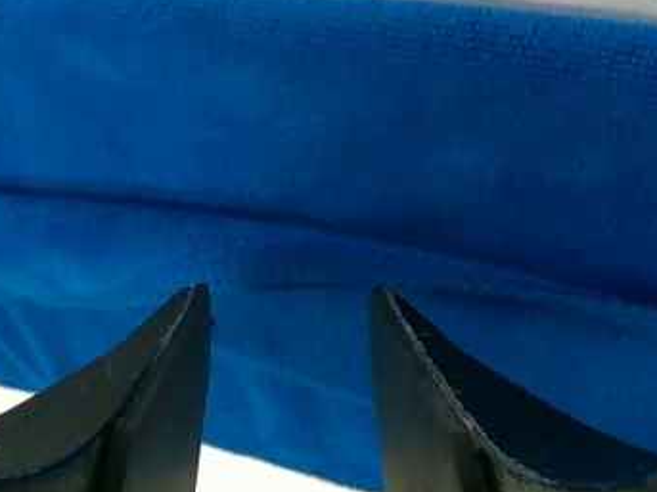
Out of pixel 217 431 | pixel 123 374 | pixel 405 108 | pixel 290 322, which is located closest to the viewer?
pixel 123 374

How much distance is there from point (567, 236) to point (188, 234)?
85 mm

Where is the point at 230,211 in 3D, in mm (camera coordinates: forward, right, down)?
(173, -23, -8)

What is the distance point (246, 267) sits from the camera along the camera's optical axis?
17.5cm

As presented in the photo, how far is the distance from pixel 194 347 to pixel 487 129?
2.54 inches

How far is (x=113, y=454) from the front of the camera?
75 millimetres

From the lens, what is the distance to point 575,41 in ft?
0.401

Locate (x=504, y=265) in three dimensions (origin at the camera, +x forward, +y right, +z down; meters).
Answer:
(0.155, 0.036, 0.004)

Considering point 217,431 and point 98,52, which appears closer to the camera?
point 98,52

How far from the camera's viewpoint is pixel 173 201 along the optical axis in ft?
0.585

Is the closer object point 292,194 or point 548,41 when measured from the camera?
point 548,41

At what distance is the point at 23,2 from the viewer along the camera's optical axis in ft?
0.524

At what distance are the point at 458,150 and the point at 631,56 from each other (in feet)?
0.112

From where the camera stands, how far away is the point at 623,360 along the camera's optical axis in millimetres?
158

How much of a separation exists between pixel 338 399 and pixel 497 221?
2.95 inches

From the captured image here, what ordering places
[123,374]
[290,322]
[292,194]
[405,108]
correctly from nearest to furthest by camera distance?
[123,374] → [405,108] → [292,194] → [290,322]

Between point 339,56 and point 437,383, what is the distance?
7.0 cm

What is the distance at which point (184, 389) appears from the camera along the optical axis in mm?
115

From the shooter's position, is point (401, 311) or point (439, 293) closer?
point (401, 311)

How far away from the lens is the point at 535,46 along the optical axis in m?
0.125

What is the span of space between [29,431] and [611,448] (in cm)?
6.0

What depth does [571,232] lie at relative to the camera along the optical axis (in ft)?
0.469

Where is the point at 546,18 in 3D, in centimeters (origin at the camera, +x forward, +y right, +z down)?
(12.3, 3.6, -3.7)
